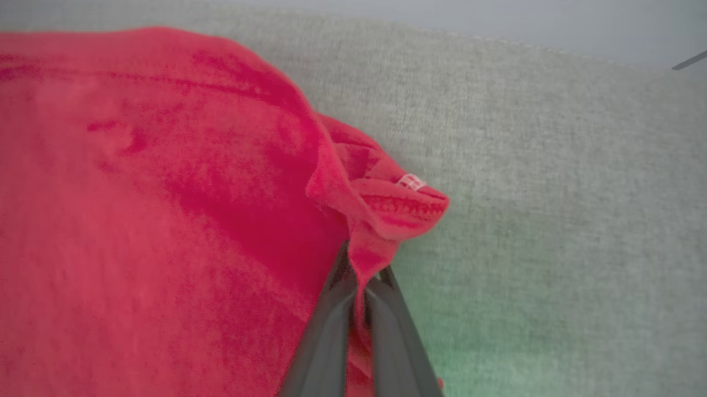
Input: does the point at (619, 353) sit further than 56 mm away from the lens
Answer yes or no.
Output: Yes.
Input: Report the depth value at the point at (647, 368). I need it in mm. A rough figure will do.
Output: ~123 mm.
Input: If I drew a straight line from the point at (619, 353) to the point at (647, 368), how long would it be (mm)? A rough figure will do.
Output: ~19 mm.
